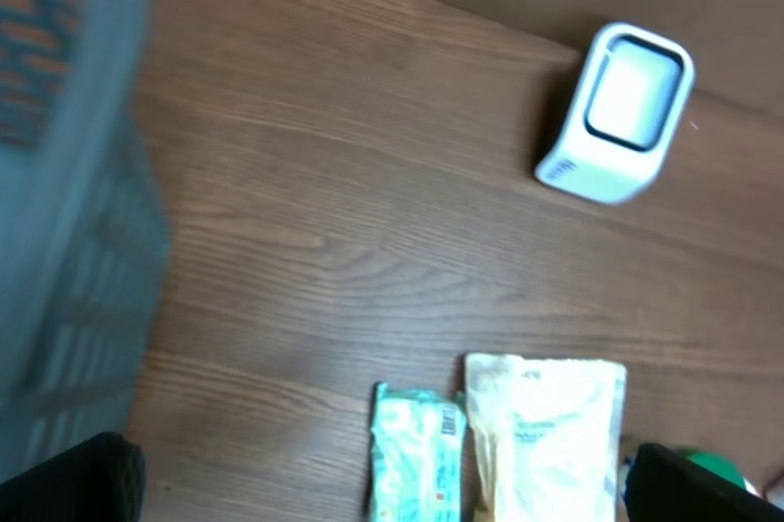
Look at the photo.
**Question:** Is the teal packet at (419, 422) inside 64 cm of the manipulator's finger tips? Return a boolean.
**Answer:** True

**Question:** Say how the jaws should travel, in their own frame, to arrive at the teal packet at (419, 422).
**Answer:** Right 3.0 cm, down 20.4 cm, forward 24.5 cm

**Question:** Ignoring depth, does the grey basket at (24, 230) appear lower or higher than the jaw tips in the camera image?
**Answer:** Higher

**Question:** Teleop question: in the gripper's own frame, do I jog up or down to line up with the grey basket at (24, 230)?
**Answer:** Up

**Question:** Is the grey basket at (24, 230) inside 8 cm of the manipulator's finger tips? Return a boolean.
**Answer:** False

